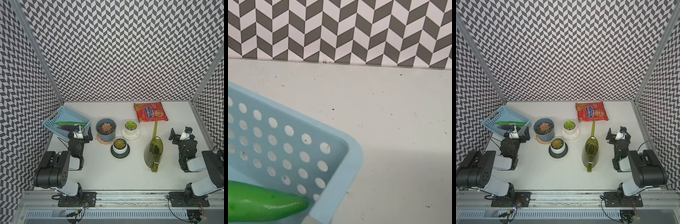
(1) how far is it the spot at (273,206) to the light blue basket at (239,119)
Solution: 72 mm.
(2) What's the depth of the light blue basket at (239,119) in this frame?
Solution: 251 mm.
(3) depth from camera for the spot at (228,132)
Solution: 264 mm.
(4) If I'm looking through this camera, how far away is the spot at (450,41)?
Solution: 487 mm.
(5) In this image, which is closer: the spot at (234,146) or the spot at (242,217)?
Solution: The spot at (242,217).
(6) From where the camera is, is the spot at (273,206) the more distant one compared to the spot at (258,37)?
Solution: No.
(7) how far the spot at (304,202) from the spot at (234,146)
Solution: 79 mm.
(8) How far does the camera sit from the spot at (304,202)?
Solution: 239 mm.
